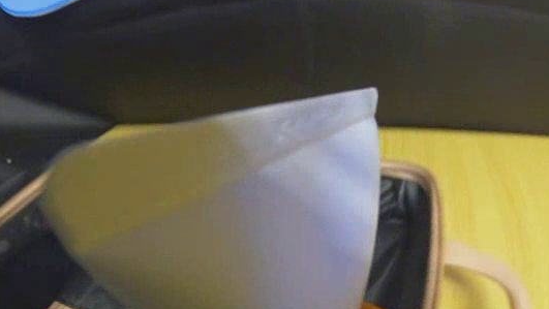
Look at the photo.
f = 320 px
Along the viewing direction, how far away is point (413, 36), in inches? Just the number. 11.9
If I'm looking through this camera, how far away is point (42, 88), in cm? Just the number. 41.8
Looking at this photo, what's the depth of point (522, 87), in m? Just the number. 0.288
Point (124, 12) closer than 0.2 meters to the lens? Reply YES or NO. NO
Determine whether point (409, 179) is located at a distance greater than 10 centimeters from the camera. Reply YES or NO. YES
